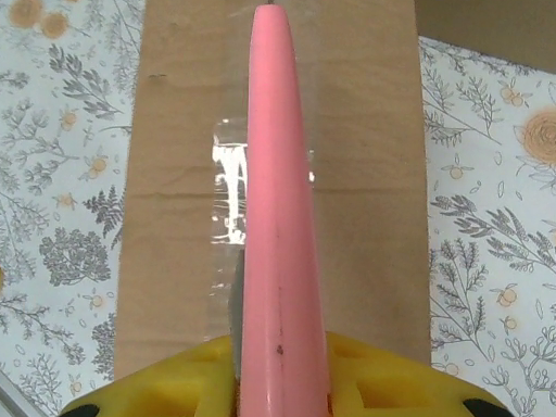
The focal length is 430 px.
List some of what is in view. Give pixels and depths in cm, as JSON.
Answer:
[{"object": "slim pink plastic cutter", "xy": [279, 203], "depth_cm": 6.9}]

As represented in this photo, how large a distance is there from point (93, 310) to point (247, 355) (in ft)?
1.152

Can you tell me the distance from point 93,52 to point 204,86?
0.883 ft

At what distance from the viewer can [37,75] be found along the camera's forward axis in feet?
1.353

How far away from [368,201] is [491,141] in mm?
211

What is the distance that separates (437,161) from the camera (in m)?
0.340

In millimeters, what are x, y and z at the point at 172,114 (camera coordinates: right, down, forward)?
(-51, -45, 201)

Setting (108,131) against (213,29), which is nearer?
(213,29)

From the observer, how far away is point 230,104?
196 millimetres

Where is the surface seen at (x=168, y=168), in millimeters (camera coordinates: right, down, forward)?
(-51, -19, 198)

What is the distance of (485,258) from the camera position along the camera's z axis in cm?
32.4

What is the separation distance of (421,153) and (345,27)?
0.068m

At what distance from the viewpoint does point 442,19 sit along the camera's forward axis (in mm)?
321

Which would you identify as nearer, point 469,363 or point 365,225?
point 365,225

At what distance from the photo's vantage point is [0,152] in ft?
1.334

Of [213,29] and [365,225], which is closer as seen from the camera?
[365,225]

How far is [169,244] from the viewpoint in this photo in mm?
192

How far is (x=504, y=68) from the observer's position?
1.120 ft
